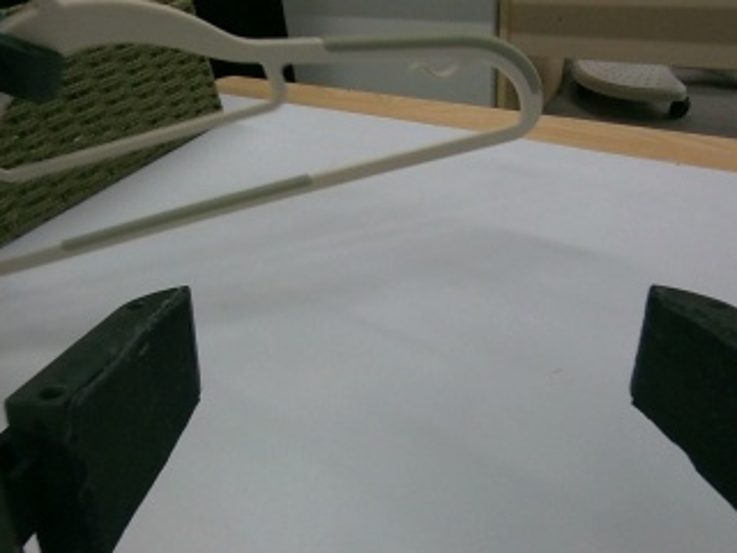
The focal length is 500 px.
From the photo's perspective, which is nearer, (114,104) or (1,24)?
(1,24)

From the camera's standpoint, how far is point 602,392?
22.7 centimetres

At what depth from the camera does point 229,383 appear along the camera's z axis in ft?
0.859

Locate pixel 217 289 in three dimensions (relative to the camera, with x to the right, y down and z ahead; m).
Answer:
(-0.097, 0.008, 0.322)

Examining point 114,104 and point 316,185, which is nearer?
point 316,185

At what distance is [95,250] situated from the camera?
376 millimetres

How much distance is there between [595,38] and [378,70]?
2.184 ft

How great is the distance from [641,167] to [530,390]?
0.730 feet

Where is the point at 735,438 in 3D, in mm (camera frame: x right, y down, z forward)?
(55, 24, 74)

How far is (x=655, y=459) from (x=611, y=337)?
0.217 ft

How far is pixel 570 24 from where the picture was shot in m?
1.299

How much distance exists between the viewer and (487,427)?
22.3 cm

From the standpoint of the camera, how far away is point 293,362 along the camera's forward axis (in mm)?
267

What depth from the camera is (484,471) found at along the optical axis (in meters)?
0.208

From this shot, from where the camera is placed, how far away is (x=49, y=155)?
40.5 centimetres

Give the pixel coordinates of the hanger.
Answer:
[344, 51]

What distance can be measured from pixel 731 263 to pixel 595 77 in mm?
1687

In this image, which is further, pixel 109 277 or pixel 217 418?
pixel 109 277
